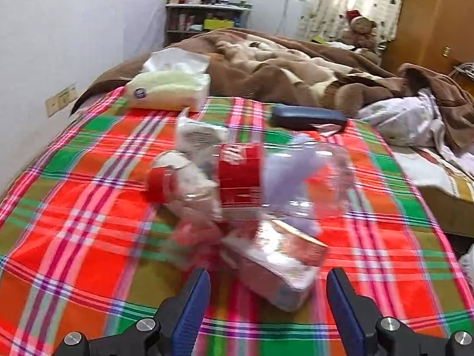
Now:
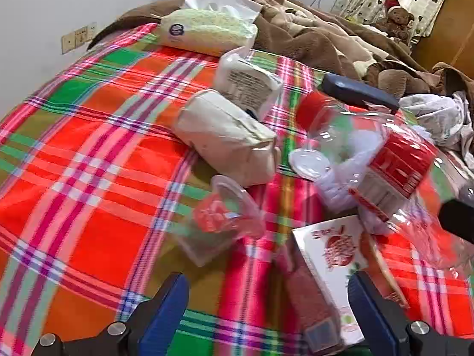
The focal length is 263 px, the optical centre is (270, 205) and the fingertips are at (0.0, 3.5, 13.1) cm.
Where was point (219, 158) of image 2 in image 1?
[175, 202]
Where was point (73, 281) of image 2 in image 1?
[78, 297]
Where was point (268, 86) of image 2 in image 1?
[217, 137]
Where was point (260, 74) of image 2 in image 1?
[209, 130]
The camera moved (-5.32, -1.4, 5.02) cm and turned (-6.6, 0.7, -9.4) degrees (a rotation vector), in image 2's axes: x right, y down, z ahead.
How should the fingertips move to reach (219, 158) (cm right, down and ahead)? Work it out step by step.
Match in image 1: (175, 202)
Lens distortion: too large to triangulate
Depth by eye ≈ 18.6 cm
Right of the camera = (x - centre x) × depth / focal length = (219 - 270) × 18.6 / 263 = -3.6 cm
Down from the camera = (y - centre y) × depth / focal length = (158 - 205) × 18.6 / 263 = -3.3 cm
Offset = (right, down, depth) - fingertips = (-3.6, -3.3, 18.6) - (0.0, 3.5, 13.1) = (-3.6, -6.8, 5.5) cm
Between the fingers? no
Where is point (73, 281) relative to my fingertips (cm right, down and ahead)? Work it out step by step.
Match in image 1: (78, 297)
Lens distortion: noticeable, but triangulation still works here
With the camera's turn undone = (78, 297) rotated by (6.6, -0.7, 9.4) degrees = (68, 233)
Disparity in y = 233 - 281 = -48 px
Pixels from centre = 233 - 205 = 28 px
Depth = (focal length × move down - pixels from centre × move ahead) / disparity = (263 × (-1.4) - 28 × 5.02) / (-48) = (-368.2 - 140.56) / (-48) = -508.76 / (-48) = 10.6 cm
Right of the camera ≈ -10.4 cm
Down from the camera ≈ 4.0 cm
Offset = (right, down, depth) - fingertips = (-10.4, 4.0, 10.6) - (0.0, 3.5, 13.1) = (-10.4, 0.5, -2.5) cm
Between the fingers? no
